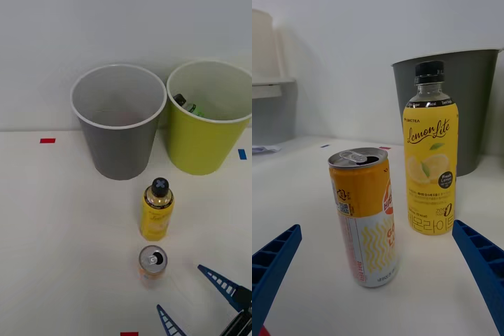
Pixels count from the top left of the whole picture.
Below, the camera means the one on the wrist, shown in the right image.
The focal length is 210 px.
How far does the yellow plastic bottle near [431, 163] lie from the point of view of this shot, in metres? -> 0.23m
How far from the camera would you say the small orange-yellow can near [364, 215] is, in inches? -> 7in
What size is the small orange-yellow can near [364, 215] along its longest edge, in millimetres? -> 138mm
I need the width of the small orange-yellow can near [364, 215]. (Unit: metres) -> 0.05m
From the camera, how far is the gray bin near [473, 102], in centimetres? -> 36cm
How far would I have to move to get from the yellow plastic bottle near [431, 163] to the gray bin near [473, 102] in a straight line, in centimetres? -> 20cm
